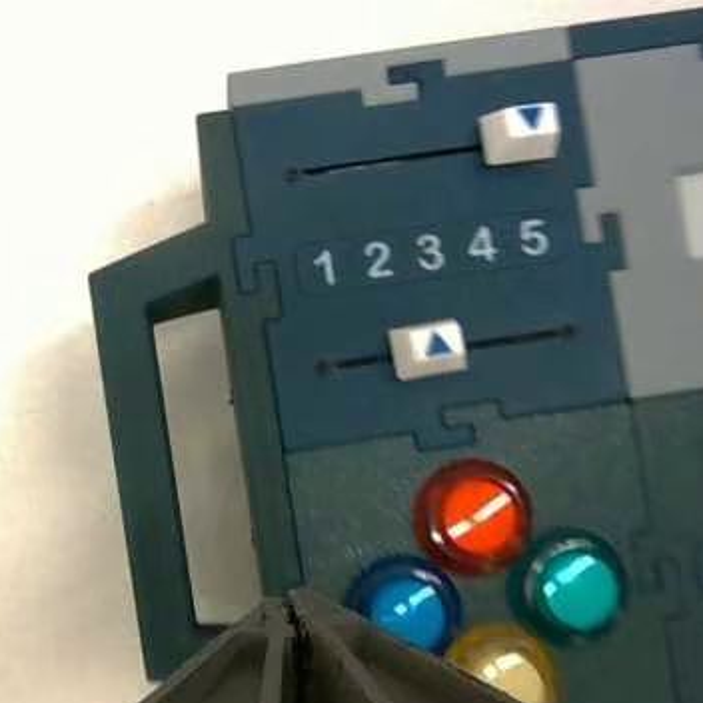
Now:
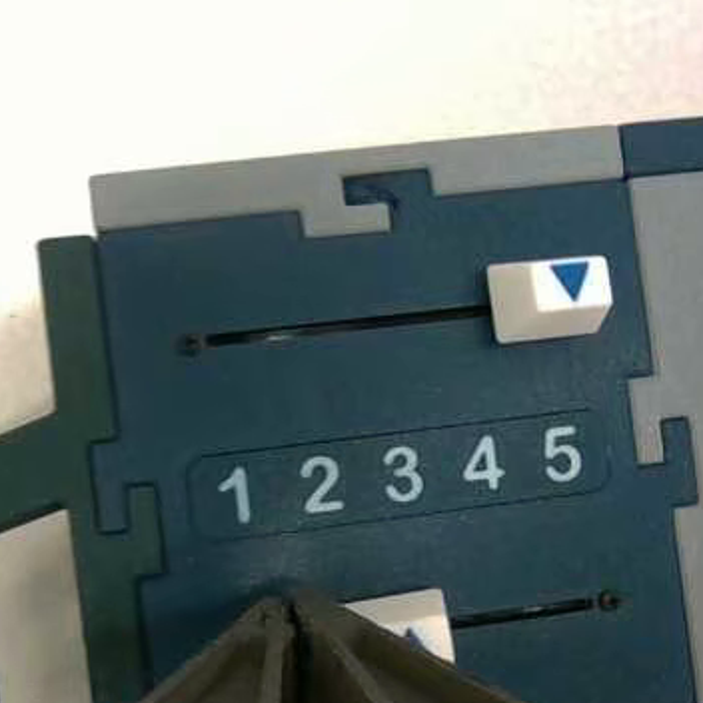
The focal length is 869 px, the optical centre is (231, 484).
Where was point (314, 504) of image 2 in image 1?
[374, 272]
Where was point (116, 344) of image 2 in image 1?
[247, 176]
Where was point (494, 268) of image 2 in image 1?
[484, 117]
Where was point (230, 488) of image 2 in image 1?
[321, 263]
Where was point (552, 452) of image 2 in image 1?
[526, 236]
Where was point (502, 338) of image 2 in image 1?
[490, 161]
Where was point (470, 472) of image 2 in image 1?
[473, 250]
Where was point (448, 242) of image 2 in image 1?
[456, 105]
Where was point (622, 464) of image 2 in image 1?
[574, 243]
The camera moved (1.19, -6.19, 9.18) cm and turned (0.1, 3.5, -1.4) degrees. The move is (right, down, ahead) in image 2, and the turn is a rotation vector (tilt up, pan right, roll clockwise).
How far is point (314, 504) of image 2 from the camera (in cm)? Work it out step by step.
Match in image 1: (374, 272)
Lens distortion: small
With the camera's turn undone = (374, 272) rotated by (-0.1, -3.5, 1.4) degrees = (325, 278)
Parallax in y = 278 - 504 = -226 px
Pixels from centre = 278 - 484 = -206 px
Depth = (focal length * move down - pixels from centre * move ahead) / parallax = (869 * (-6.19) - (-206) * 9.18) / (-226) = (-5379.11 - (-1891.08)) / (-226) = -3488.03 / (-226) = 15.4 cm
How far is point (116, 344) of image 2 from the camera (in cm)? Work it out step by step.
Match in image 1: (247, 176)
Lens distortion: small
With the camera's turn undone = (247, 176) rotated by (-0.1, -3.5, 1.4) degrees = (201, 177)
Parallax in y = 177 - 344 = -167 px
Pixels from centre = 177 - 484 = -307 px
Depth = (focal length * move down - pixels from centre * move ahead) / parallax = (869 * (-6.19) - (-307) * 9.18) / (-167) = (-5379.11 - (-2818.26)) / (-167) = -2560.85 / (-167) = 15.3 cm
